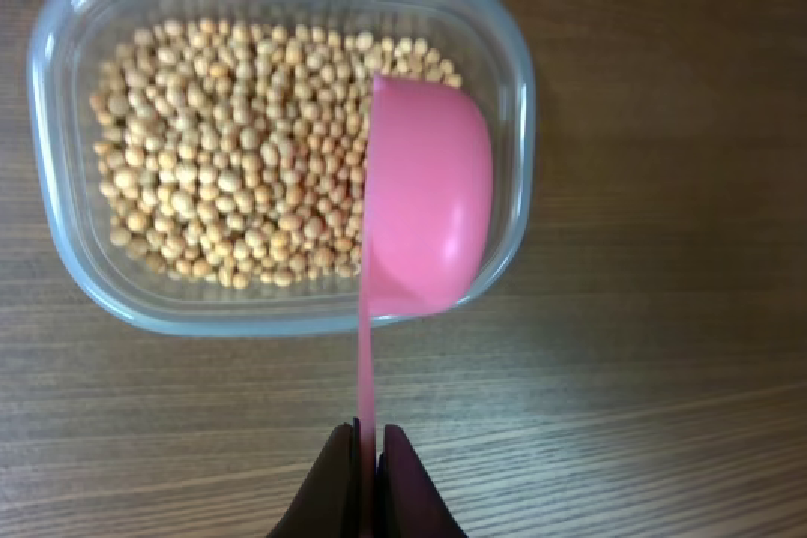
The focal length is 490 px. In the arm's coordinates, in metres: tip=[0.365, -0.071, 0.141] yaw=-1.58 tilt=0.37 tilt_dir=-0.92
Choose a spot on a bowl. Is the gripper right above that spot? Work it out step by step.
Bowl: pixel (469, 27)
Spot straight below the gripper: (302, 326)
Gap right in the picture: about 0.063 m
Gap up in the picture: about 0.103 m
Picture right, in the arm's axes = (cos(yaw), sin(yaw)) = (cos(-1.58), sin(-1.58)) = (-0.009, -1.000)
Picture up, in the arm's axes = (-sin(yaw), cos(yaw)) = (1.000, -0.009)
Move = gap right * picture right + gap up * picture up = 0.063 * (-0.009, -1.000) + 0.103 * (1.000, -0.009) = (0.102, -0.064) m
Goal = tip + move = (0.365, -0.071) + (0.102, -0.064) = (0.467, -0.135) m
Length of the move = sqrt(0.102^2 + (-0.064)^2) = 0.120 m
Lined up (within 0.02 m)? 0.120 >= 0.02, so no
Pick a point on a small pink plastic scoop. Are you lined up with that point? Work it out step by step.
Small pink plastic scoop: pixel (429, 188)
Spot straight below the gripper: (302, 326)
Gap right in the picture: about 0.022 m
Gap up in the picture: about 0.048 m
Picture right, in the arm's axes = (cos(yaw), sin(yaw)) = (cos(-1.58), sin(-1.58)) = (-0.009, -1.000)
Picture up, in the arm's axes = (-sin(yaw), cos(yaw)) = (1.000, -0.009)
Move = gap right * picture right + gap up * picture up = 0.022 * (-0.009, -1.000) + 0.048 * (1.000, -0.009) = (0.048, -0.022) m
Goal = tip + move = (0.365, -0.071) + (0.048, -0.022) = (0.413, -0.093) m
Length of the move = sqrt(0.048^2 + (-0.022)^2) = 0.053 m
Lined up (within 0.02 m)? 0.053 >= 0.02, so no
